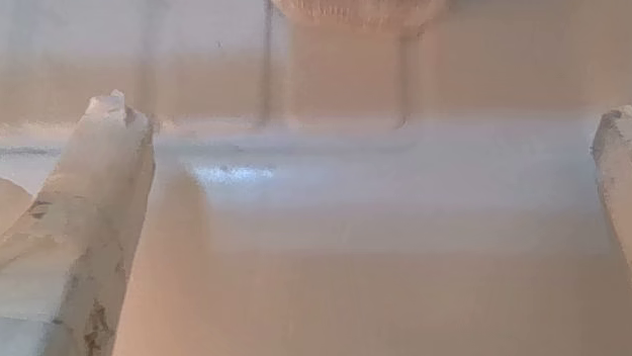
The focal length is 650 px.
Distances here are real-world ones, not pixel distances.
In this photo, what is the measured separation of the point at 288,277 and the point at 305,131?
0.032 meters

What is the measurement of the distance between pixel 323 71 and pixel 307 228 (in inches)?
1.42

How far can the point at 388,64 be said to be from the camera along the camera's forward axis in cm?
15.2

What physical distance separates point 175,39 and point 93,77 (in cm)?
2.1

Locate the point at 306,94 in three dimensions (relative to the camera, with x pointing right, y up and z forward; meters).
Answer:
(-0.002, 0.018, 0.147)

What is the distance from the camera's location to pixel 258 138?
144mm

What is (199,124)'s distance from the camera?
14.6 centimetres

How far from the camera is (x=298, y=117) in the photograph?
5.70 inches

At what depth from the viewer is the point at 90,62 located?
0.155m

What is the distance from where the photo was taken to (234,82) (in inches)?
5.89

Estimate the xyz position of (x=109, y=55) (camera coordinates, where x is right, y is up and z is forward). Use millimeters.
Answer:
(-48, 29, 155)

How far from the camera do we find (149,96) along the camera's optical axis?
0.497 feet

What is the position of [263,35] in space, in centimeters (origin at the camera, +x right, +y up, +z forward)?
(-1.2, 3.3, 15.3)

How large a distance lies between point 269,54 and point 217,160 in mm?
28

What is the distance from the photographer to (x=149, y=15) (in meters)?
0.157

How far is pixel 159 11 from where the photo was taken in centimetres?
15.7

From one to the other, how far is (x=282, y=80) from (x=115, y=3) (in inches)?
1.83
